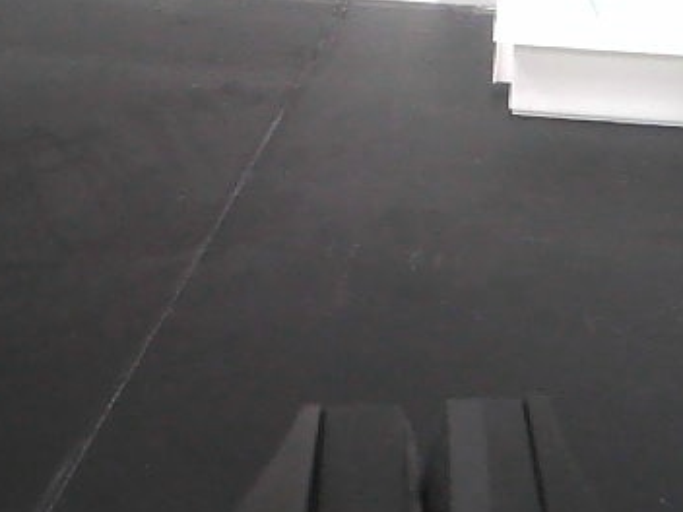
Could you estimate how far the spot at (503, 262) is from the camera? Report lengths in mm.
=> 431 mm
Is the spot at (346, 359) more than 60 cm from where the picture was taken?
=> no
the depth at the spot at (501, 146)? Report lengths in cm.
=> 53.0 cm
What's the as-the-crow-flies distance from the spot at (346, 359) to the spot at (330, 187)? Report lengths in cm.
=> 14.1 cm
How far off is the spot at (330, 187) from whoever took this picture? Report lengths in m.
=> 0.494 m
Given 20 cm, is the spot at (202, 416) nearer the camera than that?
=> no
